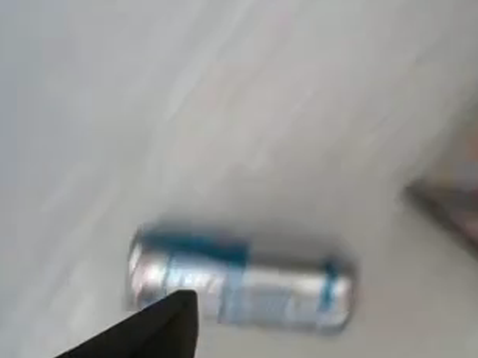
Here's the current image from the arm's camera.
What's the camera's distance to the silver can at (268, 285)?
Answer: 30.9 centimetres.
